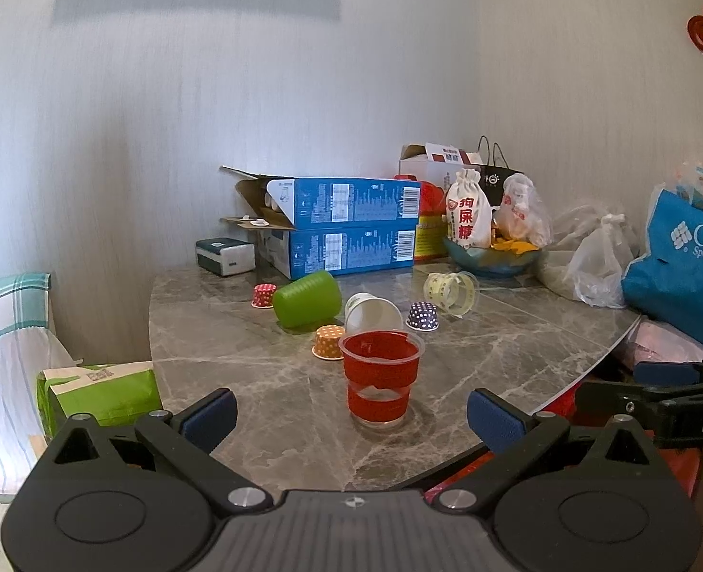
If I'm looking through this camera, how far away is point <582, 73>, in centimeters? 79.9 centimeters.
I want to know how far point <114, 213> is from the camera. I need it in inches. 26.8 inches.
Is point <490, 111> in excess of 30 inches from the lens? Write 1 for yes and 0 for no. 1
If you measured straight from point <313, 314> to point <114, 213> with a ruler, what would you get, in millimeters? 569 millimeters.
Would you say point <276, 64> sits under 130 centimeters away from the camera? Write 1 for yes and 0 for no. 1
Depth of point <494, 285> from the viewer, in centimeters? 71.1 centimeters.
